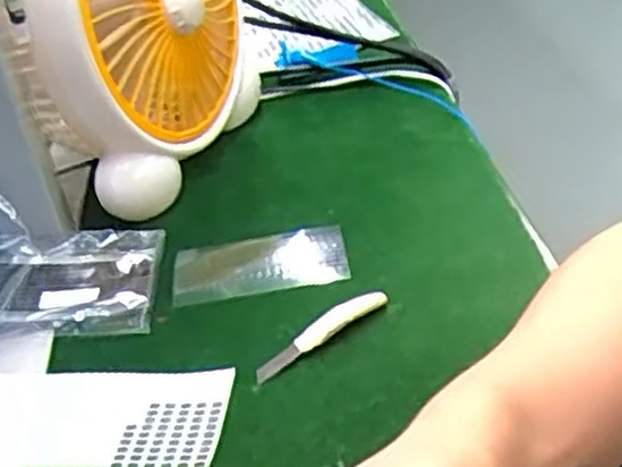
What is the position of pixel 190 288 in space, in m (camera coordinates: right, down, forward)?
(-0.077, 0.035, 0.531)

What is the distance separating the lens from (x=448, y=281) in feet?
1.603

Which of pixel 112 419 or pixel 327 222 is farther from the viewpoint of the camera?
pixel 327 222

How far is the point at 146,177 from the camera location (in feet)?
1.880

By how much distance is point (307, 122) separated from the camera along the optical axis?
2.242 ft

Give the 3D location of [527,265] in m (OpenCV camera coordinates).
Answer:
(0.127, 0.019, 0.491)

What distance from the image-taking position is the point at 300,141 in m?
0.657

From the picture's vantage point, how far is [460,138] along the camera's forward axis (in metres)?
0.623

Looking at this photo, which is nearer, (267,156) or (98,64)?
(98,64)

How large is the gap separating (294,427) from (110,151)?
0.247m

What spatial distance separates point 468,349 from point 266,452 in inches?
4.78

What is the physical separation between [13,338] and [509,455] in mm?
341

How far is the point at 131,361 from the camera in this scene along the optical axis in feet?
1.507

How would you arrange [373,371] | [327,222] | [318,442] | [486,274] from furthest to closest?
[327,222], [486,274], [373,371], [318,442]

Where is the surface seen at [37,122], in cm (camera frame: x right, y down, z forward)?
(-18.0, -7.3, 54.8)

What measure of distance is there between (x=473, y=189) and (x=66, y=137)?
0.904ft

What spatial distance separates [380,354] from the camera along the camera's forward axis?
44.3cm

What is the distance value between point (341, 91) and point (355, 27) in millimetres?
161

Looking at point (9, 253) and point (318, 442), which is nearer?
point (318, 442)

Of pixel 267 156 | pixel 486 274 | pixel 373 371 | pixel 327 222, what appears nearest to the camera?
pixel 373 371

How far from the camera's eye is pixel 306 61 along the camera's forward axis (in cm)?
74.0

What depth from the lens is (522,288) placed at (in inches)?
18.75

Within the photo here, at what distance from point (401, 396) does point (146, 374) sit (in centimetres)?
13.8
